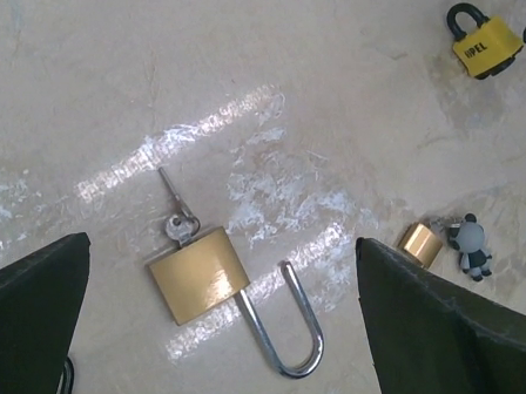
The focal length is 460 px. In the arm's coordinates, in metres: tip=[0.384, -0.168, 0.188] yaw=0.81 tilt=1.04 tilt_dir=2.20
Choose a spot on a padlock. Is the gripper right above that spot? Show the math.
Padlock: at (487, 49)
Where the gripper would land: (156, 247)
Error right in the picture ≈ 0.271 m
Error up in the picture ≈ 0.167 m
Picture right, in the arm's axes = (cos(yaw), sin(yaw)) = (cos(0.81), sin(0.81)) = (0.689, 0.724)
Picture up, in the arm's axes = (-sin(yaw), cos(yaw)) = (-0.724, 0.689)
Move = error right × picture right + error up × picture up = 0.271 × (0.689, 0.724) + 0.167 × (-0.724, 0.689) = (0.066, 0.311) m
New position = tip + move = (0.384, -0.168) + (0.066, 0.311) = (0.450, 0.143) m
Distance to move = √(0.066² + 0.311²) = 0.318 m
Lined up (within 0.02 m)? 0.318 ≥ 0.02, so no
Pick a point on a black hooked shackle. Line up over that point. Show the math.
Black hooked shackle: at (462, 7)
Where the gripper would land: (156, 247)
Error right in the picture ≈ 0.271 m
Error up in the picture ≈ 0.219 m
Picture right, in the arm's axes = (cos(yaw), sin(yaw)) = (cos(0.81), sin(0.81)) = (0.689, 0.724)
Picture up, in the arm's axes = (-sin(yaw), cos(yaw)) = (-0.724, 0.689)
Move = error right × picture right + error up × picture up = 0.271 × (0.689, 0.724) + 0.219 × (-0.724, 0.689) = (0.028, 0.347) m
New position = tip + move = (0.384, -0.168) + (0.028, 0.347) = (0.412, 0.179) m
Distance to move = √(0.028² + 0.347²) = 0.348 m
Already lined up (within 0.02 m)? 0.348 ≥ 0.02, so no
